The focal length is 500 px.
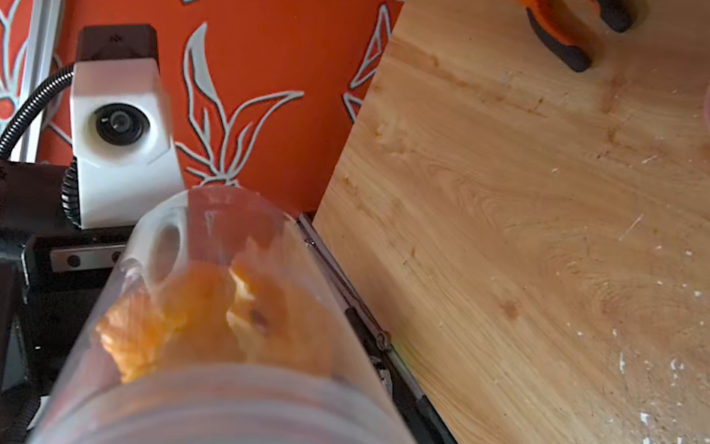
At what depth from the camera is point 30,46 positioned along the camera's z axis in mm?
518

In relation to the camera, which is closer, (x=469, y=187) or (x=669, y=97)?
(x=669, y=97)

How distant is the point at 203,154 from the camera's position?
69.9 centimetres

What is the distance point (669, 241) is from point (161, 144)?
0.324m

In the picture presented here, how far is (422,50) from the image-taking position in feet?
2.048

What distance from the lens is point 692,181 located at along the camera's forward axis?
1.233 feet

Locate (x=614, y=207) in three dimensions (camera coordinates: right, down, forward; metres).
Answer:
(0.170, -0.009, 0.410)

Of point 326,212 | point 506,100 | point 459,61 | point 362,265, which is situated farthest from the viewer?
point 326,212

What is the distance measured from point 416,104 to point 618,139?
239 millimetres

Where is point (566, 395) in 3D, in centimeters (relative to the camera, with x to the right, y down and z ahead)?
(14.1, 11.5, 41.0)

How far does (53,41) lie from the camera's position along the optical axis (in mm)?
525

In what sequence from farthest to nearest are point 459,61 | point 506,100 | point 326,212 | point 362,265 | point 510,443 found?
1. point 326,212
2. point 362,265
3. point 459,61
4. point 506,100
5. point 510,443

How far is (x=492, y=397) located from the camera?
18.01 inches

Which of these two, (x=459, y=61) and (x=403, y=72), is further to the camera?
(x=403, y=72)

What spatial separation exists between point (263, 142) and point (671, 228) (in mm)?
492

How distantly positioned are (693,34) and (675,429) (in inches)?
9.05

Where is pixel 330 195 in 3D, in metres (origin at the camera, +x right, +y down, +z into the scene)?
(-0.042, -0.036, 0.740)

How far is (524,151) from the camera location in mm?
480

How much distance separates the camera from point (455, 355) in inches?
19.65

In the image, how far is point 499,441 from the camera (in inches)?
17.50

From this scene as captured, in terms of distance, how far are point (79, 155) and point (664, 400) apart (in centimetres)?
36.1

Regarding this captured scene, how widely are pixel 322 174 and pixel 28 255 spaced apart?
62.8 cm

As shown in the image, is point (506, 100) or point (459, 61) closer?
point (506, 100)
